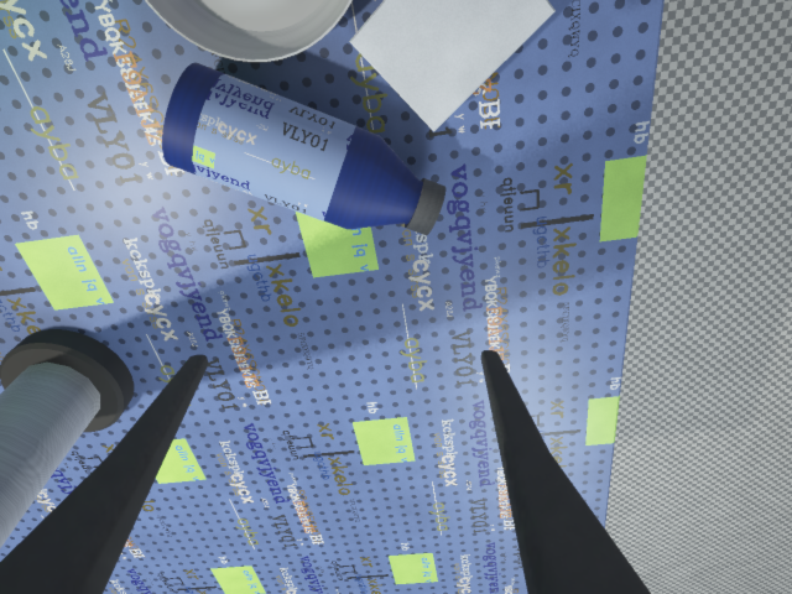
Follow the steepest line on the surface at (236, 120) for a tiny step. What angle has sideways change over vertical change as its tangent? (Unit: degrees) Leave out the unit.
57
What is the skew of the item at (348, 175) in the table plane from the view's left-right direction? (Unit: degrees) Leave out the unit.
21
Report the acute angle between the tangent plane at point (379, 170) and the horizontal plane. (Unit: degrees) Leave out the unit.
48
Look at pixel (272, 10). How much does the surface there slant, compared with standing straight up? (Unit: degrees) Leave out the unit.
90
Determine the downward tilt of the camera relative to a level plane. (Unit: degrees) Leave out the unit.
59
